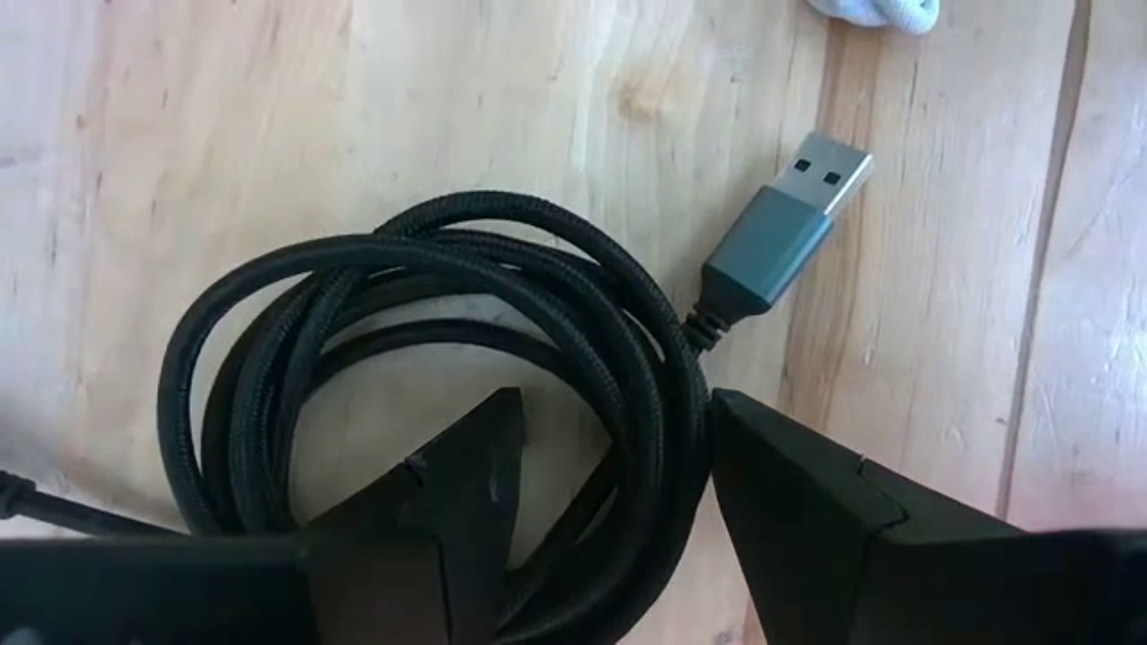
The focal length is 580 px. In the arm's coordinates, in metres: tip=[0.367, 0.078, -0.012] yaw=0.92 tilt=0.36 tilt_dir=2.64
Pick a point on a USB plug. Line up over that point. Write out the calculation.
USB plug: at (782, 226)
Where the gripper would land: (627, 418)
Error right in the image: about 0.027 m
Error up in the image: about 0.034 m
Image right, in the arm's axes = (cos(yaw), sin(yaw)) = (cos(0.92), sin(0.92)) = (0.606, 0.796)
Image up, in the arm's axes = (-sin(yaw), cos(yaw)) = (-0.796, 0.606)
Move = error right * image right + error up * image up = 0.027 * (0.606, 0.796) + 0.034 * (-0.796, 0.606) = (-0.011, 0.042) m
New position = tip + move = (0.367, 0.078) + (-0.011, 0.042) = (0.356, 0.120) m
Length of the move = sqrt((-0.011)^2 + 0.042^2) = 0.043 m
Lined up already (within 0.02 m)? 0.043 >= 0.02, so no
